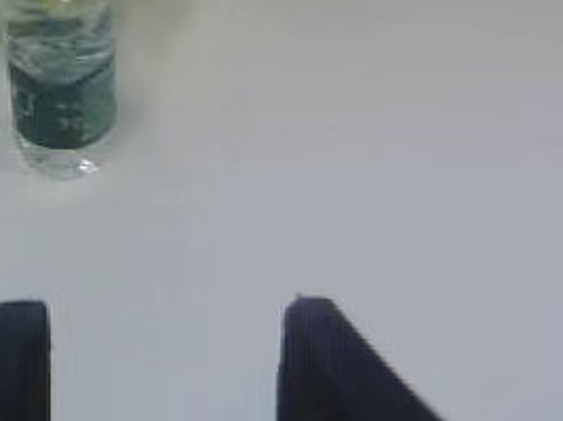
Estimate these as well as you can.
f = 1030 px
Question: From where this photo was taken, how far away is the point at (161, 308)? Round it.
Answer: Depth: 53 centimetres.

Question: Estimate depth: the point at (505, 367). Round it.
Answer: Roughly 53 centimetres from the viewpoint.

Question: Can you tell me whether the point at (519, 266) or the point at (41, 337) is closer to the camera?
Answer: That's the point at (41, 337).

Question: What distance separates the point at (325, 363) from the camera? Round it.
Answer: 10 centimetres, roughly.

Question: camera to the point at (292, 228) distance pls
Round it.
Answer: I'd say 57 centimetres.

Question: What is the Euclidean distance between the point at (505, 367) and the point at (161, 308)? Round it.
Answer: Best guess: 17 centimetres.

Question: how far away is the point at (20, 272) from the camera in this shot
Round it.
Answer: That's 53 centimetres.

